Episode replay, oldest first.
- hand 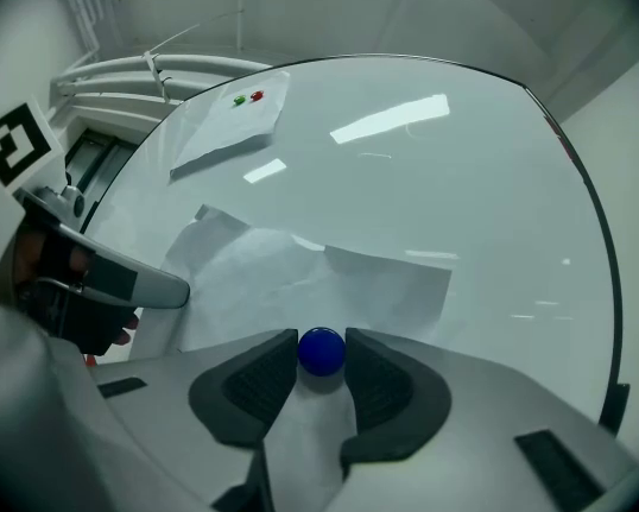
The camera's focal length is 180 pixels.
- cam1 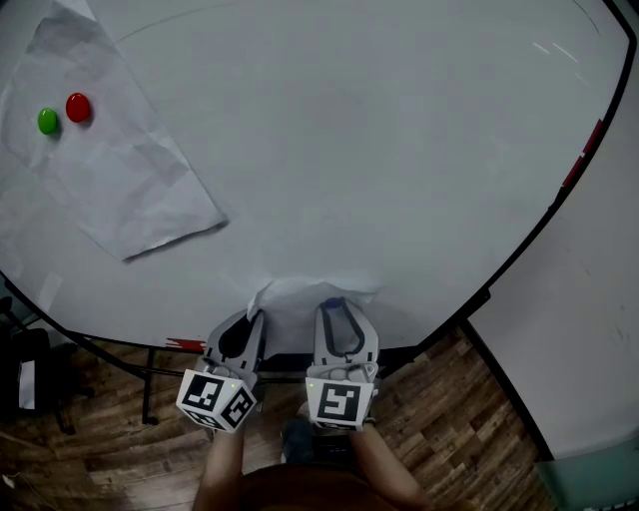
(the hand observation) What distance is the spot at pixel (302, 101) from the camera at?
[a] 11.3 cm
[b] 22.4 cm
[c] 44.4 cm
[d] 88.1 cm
b
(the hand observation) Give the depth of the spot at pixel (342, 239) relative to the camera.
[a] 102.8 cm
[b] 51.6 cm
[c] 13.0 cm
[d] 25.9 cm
c
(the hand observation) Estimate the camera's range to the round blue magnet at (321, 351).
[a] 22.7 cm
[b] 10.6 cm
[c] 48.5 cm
b
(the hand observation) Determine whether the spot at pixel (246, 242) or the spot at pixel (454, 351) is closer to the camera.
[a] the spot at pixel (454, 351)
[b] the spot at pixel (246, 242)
a
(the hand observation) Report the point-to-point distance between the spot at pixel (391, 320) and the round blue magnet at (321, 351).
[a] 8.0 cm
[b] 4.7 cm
b
